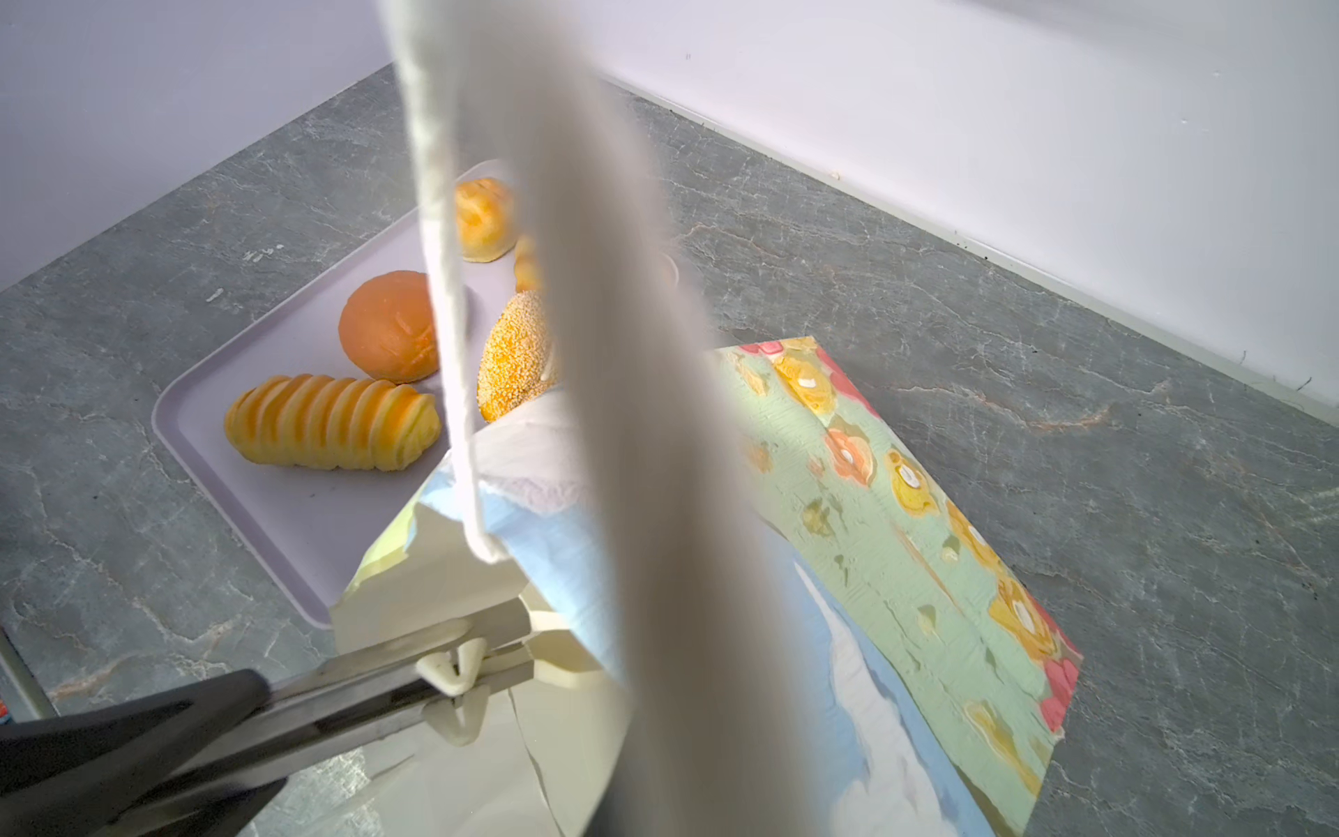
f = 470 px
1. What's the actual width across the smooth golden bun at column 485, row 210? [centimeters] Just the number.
5
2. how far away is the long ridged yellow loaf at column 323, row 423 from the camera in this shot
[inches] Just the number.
13
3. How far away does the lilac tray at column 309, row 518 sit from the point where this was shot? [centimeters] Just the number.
35
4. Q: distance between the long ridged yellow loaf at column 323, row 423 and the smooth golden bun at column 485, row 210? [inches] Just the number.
9
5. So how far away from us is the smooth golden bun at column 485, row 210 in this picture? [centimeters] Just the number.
43
